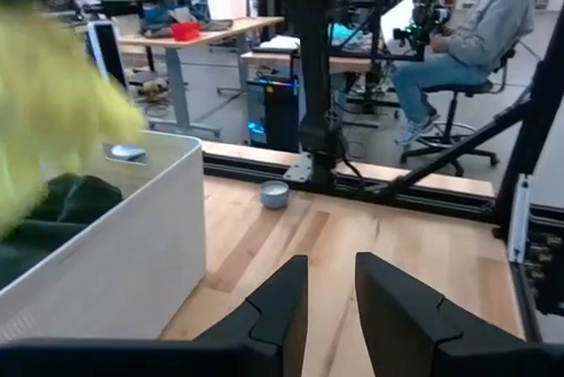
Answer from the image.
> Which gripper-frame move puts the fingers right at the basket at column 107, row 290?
left: 19.5 cm, down: 14.5 cm and forward: 20.9 cm
